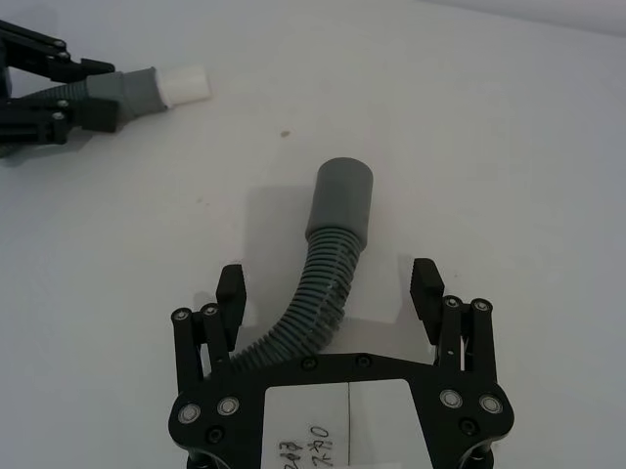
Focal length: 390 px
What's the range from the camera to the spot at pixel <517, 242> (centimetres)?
17.2 cm.
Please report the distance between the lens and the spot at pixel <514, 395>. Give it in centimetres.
14.3 cm.
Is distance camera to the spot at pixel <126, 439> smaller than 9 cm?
No.
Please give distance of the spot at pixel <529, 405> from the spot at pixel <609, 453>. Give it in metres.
0.028 m.
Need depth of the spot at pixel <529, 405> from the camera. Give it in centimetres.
14.1 cm.
